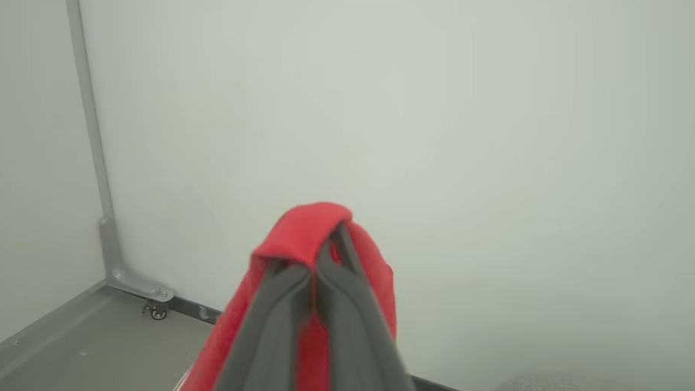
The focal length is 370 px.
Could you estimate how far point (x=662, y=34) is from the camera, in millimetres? Somewhere near 525 millimetres.
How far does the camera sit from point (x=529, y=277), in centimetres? It's roughly 66.9 centimetres from the lens.
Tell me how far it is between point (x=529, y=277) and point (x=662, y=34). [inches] I get 14.9 inches.
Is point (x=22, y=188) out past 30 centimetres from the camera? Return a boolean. true
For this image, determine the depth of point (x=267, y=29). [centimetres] It's roughly 69.0 centimetres from the lens.
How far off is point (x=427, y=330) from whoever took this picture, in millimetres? I'd say 763 millimetres.
